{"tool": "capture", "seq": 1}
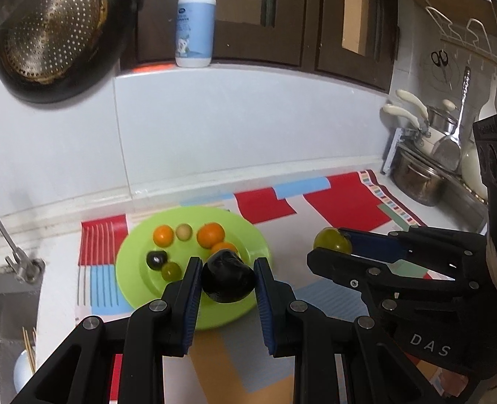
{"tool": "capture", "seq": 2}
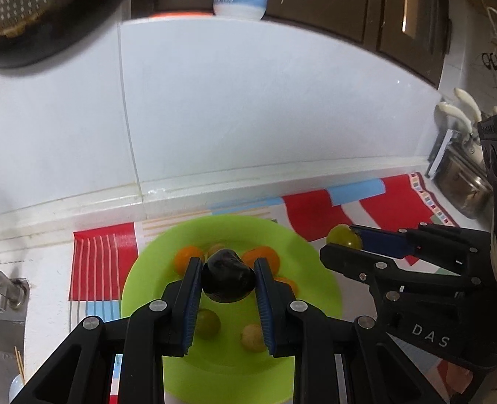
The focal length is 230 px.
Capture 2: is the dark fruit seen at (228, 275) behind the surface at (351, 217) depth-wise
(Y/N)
N.
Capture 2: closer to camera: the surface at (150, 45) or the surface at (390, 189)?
surface at (150, 45)
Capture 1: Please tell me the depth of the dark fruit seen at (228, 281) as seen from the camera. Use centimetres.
10.3
